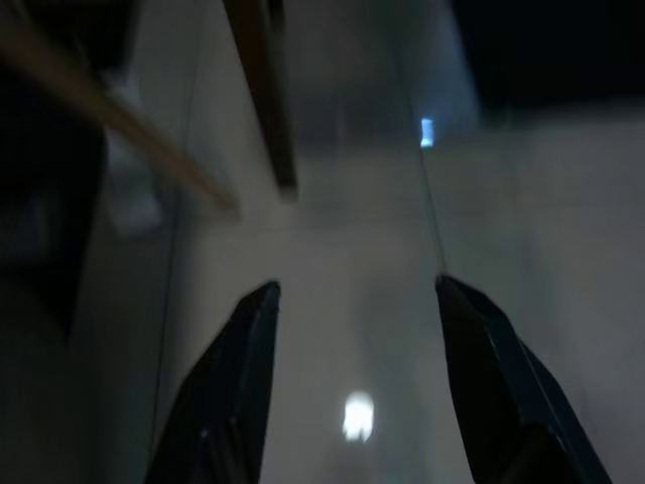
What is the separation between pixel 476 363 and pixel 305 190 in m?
0.811

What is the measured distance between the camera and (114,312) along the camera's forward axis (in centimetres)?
80.9

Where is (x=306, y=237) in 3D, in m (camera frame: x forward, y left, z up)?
(0.832, 0.033, 0.001)

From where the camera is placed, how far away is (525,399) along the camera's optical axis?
0.068 m

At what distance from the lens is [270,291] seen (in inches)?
4.01

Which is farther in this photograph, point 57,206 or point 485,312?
point 57,206

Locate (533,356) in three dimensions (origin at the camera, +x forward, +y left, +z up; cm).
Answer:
(7.6, -3.9, -2.2)

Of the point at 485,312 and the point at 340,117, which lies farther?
the point at 340,117

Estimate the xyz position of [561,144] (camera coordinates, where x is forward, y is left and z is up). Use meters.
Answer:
(0.907, -0.526, 0.205)

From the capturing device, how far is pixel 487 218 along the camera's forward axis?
830 millimetres

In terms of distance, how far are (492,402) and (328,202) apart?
0.798 metres

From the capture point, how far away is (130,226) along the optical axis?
874 mm

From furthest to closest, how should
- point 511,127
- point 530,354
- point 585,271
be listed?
point 511,127 → point 585,271 → point 530,354

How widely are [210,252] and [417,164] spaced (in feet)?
1.556

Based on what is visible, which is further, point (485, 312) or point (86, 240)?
point (86, 240)

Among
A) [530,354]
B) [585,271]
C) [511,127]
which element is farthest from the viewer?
[511,127]

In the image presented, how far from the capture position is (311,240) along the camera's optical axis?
2.720ft

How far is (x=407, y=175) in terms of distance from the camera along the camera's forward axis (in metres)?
0.882

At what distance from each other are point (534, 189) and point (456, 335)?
0.872 metres

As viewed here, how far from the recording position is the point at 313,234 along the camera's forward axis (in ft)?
2.738

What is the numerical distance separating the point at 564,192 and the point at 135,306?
90.0 cm

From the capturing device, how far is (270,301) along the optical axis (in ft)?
0.331

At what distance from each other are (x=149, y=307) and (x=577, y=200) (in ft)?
2.915
